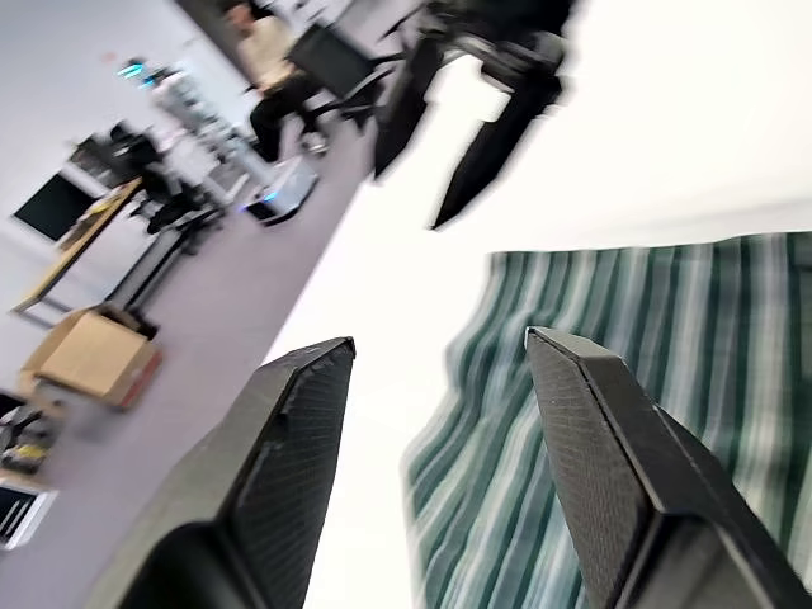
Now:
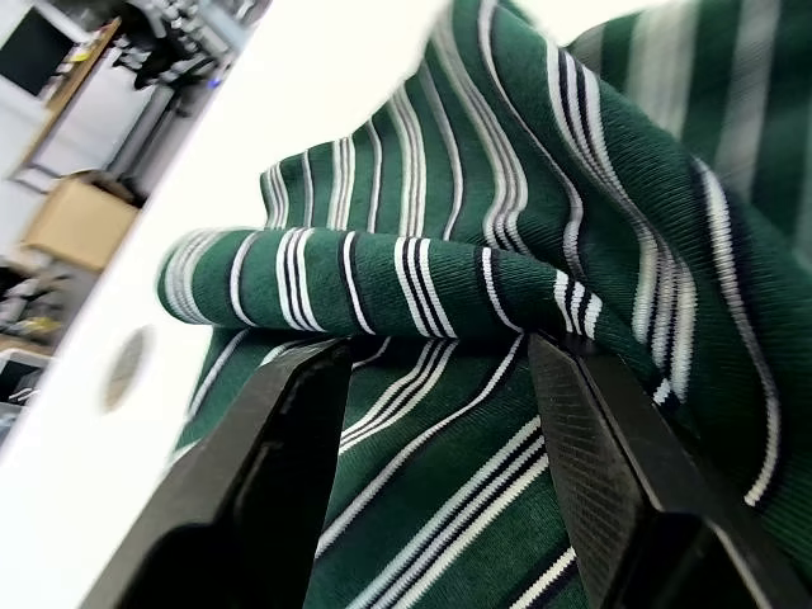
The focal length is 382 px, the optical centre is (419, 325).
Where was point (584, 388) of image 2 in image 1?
on the gripper
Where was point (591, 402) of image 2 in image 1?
on the gripper
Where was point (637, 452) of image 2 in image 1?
on the gripper
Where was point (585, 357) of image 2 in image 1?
on the gripper
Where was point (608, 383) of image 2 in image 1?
on the gripper
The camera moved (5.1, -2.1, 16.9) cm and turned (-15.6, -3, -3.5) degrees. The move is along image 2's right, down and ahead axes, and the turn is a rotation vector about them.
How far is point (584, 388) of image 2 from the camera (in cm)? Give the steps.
Match in image 1: it moves with the camera, so can't triangulate
Depth ≈ 6.7 cm
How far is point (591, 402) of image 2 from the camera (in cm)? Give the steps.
Match in image 1: it moves with the camera, so can't triangulate
Depth ≈ 6.4 cm
